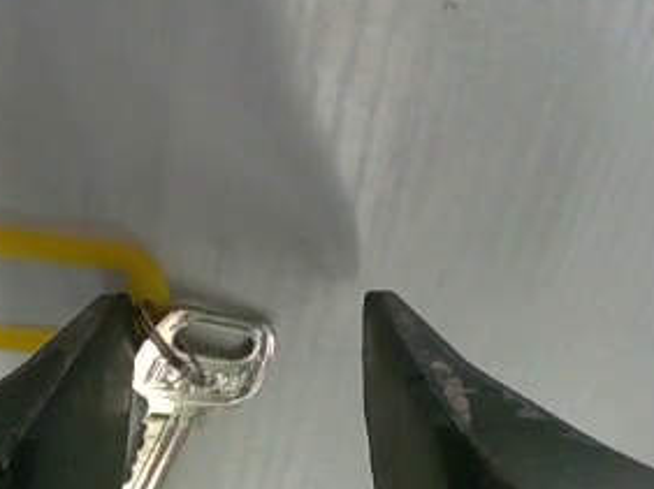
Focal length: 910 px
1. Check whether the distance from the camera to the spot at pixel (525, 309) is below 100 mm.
no
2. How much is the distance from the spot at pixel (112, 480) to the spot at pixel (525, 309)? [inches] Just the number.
3.3
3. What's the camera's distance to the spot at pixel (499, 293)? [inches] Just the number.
6.6
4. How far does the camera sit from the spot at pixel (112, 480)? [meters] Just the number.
0.122
